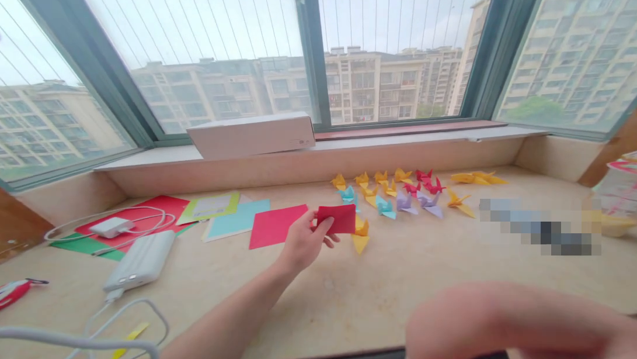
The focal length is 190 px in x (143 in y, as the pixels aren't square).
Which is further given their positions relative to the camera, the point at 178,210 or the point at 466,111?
the point at 466,111

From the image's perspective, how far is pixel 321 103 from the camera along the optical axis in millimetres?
753

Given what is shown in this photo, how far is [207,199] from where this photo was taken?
64.3cm

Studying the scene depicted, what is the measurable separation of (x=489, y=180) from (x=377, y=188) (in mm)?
385

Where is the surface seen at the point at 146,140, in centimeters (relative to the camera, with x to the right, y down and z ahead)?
(-72.3, -22.3, 82.5)

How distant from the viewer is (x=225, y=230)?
1.606 feet

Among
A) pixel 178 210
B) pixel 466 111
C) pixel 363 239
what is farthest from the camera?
pixel 466 111

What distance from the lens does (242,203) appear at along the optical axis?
23.81 inches

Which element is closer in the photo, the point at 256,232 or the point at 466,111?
the point at 256,232

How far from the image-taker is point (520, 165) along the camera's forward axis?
0.668 metres

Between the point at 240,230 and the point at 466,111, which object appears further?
the point at 466,111

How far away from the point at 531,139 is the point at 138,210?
1385 mm

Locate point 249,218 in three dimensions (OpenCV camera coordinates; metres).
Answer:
(-0.182, 0.136, 0.525)

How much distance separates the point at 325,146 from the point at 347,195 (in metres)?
0.255

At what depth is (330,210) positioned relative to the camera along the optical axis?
0.345 metres

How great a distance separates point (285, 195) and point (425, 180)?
47.9 cm

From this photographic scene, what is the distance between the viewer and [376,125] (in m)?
0.753

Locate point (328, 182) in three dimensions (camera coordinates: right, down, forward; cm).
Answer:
(4.1, 1.6, 69.4)

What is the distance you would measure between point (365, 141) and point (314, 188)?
11.78 inches

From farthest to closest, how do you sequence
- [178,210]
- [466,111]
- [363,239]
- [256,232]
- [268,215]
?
[466,111], [178,210], [268,215], [256,232], [363,239]

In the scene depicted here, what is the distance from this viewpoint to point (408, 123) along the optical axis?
743 mm

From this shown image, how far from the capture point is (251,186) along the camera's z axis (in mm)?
700

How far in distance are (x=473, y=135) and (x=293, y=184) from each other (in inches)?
27.16
